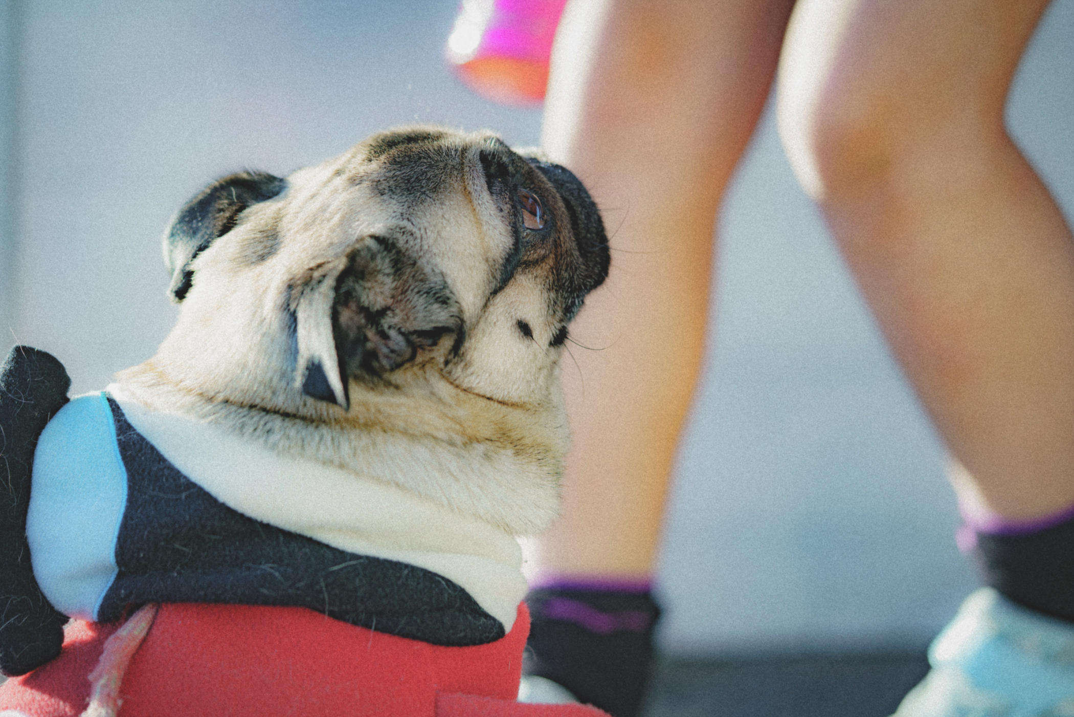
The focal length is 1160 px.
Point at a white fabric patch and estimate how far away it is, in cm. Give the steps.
Location: (337, 506)
Endpoints: (109, 390), (524, 584)
Span in pixels = sqrt((524 - 109)^2 + (584 - 390)^2) = 458 px
Physical span ≈ 18.9 cm
Depth = focal length * physical span / span in pixels = 1160 * 18.9 / 458 = 47.9 cm
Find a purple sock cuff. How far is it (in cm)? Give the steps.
Location: (594, 584)
Endpoints: (530, 583), (652, 585)
Span in pixels = sqrt((652 - 530)^2 + (585 - 583)^2) = 122 px
Physical span ≈ 6.9 cm
Depth = focal length * physical span / span in pixels = 1160 * 6.9 / 122 = 65.6 cm
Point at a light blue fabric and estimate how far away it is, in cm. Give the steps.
Location: (77, 505)
Endpoints: (71, 615), (82, 396)
Span in pixels = sqrt((82 - 71)^2 + (615 - 396)^2) = 219 px
Physical span ≈ 8.7 cm
Depth = focal length * physical span / span in pixels = 1160 * 8.7 / 219 = 46.1 cm
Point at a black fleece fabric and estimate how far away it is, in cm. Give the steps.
Location: (265, 563)
Endpoints: (124, 518), (500, 634)
Span in pixels = sqrt((500 - 124)^2 + (634 - 518)^2) = 393 px
Physical span ≈ 15.6 cm
Depth = focal length * physical span / span in pixels = 1160 * 15.6 / 393 = 46.0 cm
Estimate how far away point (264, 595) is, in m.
0.450
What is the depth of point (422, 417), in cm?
52.8
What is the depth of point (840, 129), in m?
0.613
